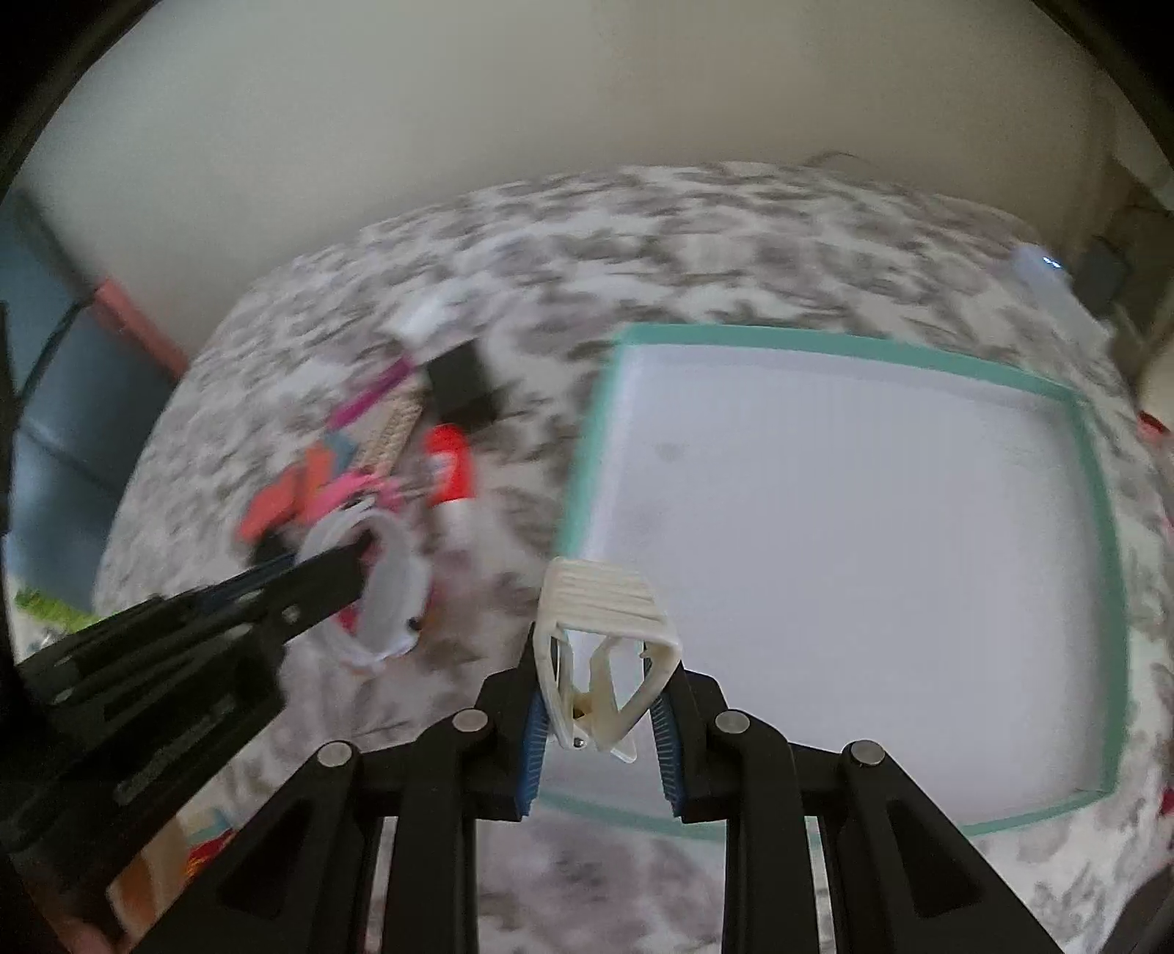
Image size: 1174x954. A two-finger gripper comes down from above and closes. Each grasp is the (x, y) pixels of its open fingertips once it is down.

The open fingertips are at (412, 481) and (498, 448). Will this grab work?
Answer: Yes

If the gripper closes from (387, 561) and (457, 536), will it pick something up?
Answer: No

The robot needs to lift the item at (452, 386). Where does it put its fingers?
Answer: [[416, 443], [526, 402]]

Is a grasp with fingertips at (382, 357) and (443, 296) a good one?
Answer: Yes

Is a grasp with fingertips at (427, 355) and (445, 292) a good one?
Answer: No

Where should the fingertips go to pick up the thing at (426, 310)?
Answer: [[389, 368], [456, 291]]

